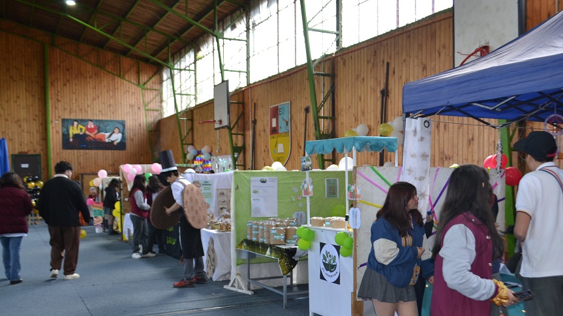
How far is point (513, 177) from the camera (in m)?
5.066
